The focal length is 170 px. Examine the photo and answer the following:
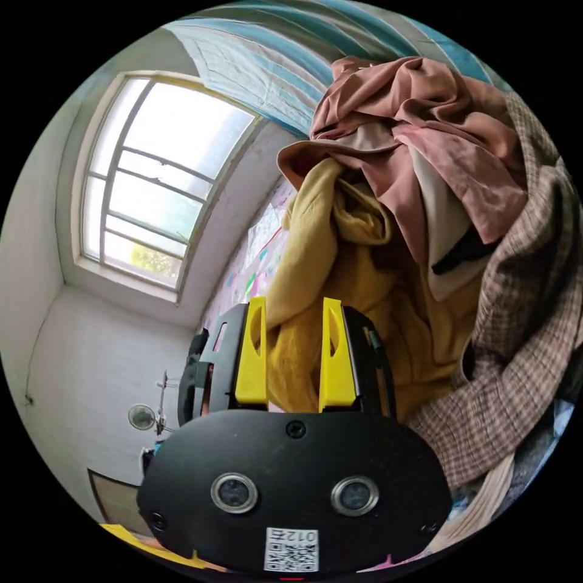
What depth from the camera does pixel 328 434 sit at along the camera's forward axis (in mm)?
42
